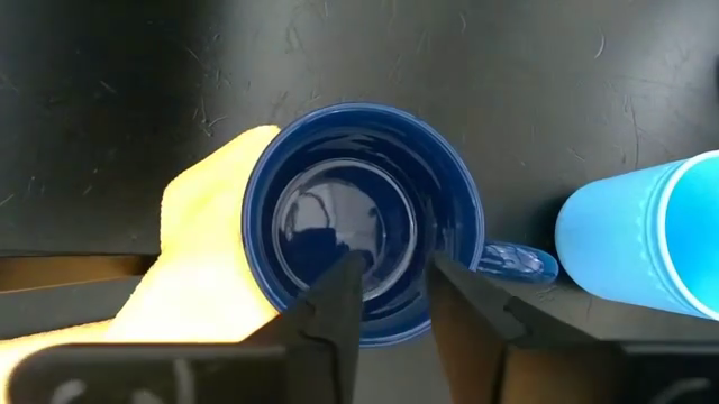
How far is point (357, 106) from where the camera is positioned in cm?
16.1

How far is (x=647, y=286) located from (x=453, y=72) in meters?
0.182

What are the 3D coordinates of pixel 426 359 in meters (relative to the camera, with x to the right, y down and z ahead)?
(0.042, 0.101, 0.237)

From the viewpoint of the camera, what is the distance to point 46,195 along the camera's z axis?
8.38 inches

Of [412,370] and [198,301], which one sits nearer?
[198,301]

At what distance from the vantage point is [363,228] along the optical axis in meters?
0.239

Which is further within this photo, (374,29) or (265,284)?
(374,29)

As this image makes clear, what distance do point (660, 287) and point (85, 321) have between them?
310mm

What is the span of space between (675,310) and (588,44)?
215 mm

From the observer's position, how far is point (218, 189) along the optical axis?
0.209m

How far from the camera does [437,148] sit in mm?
171

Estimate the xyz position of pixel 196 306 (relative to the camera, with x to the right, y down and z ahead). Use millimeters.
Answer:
(-88, 54, 192)

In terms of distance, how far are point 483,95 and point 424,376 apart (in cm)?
20.3

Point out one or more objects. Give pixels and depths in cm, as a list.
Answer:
- dark blue mug (362, 220): 24.0 cm

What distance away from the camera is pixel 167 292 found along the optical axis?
0.190 metres

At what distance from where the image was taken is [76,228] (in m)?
0.213

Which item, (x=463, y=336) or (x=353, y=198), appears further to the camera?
(x=353, y=198)

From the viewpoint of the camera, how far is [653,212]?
178 mm
